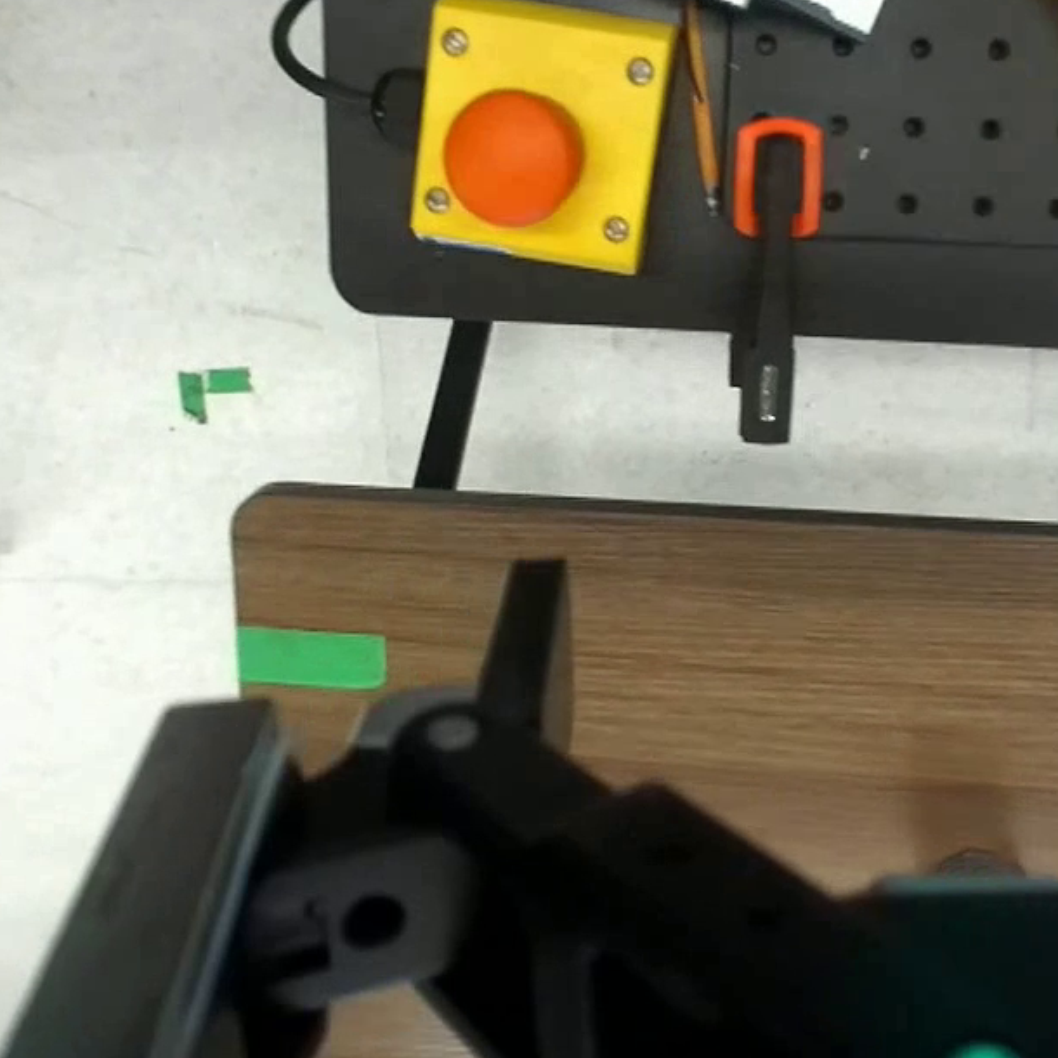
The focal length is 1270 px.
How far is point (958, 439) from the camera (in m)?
1.205
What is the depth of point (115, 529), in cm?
130.5
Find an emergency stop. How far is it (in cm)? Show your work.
Pixel: (517, 160)
Edge pixels: (520, 258), (557, 7)
Apparent size = √((557 - 520)² + (258 - 7)²) = 254 px
Physical size ≈ 7.6 cm
Depth = focal length · physical size / apparent size = 1270 · 7.6 / 254 = 38.0 cm
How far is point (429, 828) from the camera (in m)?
0.109
